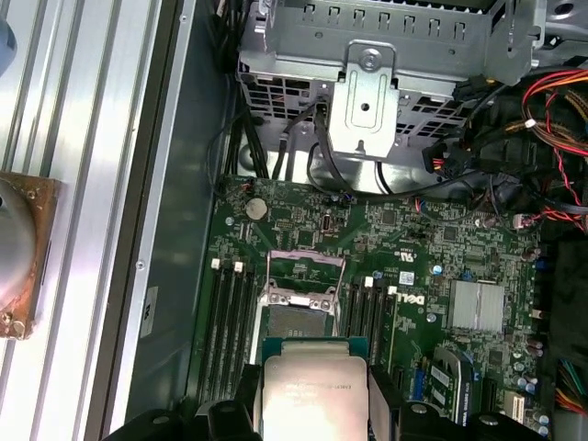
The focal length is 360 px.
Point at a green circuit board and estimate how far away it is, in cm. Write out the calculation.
Position in the image: (409, 256)
Opposite edges: (201, 287), (531, 324)
Apparent size = √((531 − 201)² + (324 − 287)²) = 332 px
Actual size ≈ 30.2 cm
Depth = focal length × actual size / apparent size = 360 × 30.2 / 332 = 32.7 cm
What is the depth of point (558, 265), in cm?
30.3
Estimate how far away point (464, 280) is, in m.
0.33
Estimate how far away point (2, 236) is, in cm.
31.8
